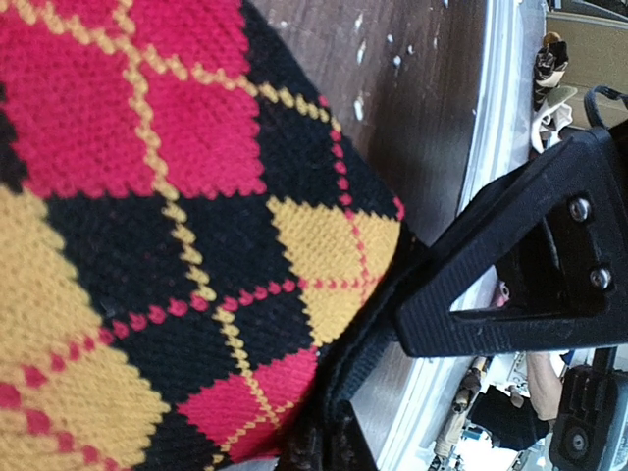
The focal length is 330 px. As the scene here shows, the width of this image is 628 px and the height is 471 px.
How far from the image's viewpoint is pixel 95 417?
0.034 m

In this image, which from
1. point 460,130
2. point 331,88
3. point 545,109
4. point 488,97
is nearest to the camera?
point 331,88

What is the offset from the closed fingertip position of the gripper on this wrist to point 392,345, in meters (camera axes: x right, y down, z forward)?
(0.031, -0.008, 0.049)

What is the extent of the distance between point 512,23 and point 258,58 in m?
0.280

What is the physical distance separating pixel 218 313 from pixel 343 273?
30 millimetres

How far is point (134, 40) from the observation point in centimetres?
2.8

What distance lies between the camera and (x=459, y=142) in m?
0.145

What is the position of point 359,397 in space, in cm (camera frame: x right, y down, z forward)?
(1.6, 6.4, 12.8)

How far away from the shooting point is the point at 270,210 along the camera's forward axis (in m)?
0.055

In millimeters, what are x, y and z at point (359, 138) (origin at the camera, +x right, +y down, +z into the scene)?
(9, -26, 79)

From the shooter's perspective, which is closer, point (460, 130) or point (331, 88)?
point (331, 88)

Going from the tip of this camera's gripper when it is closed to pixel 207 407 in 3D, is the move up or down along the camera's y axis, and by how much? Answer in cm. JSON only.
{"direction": "up", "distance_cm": 2.3}

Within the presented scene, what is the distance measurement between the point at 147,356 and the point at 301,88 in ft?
0.157

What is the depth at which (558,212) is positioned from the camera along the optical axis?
8.0 centimetres

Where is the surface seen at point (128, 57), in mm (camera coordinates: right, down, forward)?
(-21, -21, 28)

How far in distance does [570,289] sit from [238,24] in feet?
0.362

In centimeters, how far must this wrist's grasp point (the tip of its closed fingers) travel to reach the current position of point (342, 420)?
1.7

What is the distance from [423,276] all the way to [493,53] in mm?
171

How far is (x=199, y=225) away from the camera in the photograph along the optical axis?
4.4cm

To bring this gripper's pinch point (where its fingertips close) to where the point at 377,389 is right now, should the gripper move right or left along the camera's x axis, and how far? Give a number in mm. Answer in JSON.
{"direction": "right", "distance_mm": 25}

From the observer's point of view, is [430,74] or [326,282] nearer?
[326,282]

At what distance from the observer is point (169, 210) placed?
0.039 m

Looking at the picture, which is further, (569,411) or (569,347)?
(569,411)

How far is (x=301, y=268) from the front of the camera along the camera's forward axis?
0.206ft

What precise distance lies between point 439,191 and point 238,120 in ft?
0.364

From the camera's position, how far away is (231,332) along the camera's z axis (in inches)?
2.11

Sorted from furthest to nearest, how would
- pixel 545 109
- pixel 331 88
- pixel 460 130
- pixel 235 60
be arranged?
pixel 545 109 → pixel 460 130 → pixel 331 88 → pixel 235 60
